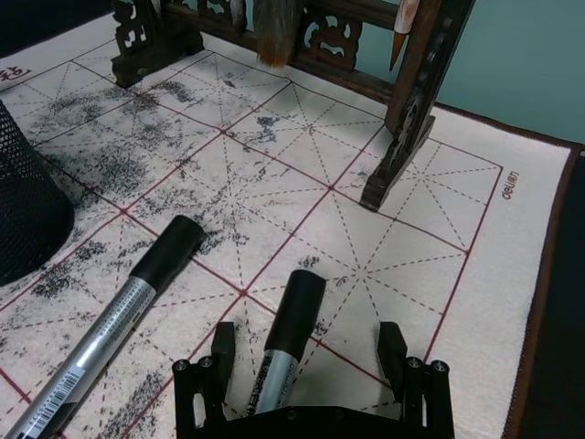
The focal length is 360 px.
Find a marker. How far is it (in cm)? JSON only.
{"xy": [46, 416], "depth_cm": 14.7}
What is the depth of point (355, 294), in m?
0.20
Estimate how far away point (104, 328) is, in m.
0.17
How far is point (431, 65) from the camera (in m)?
0.19
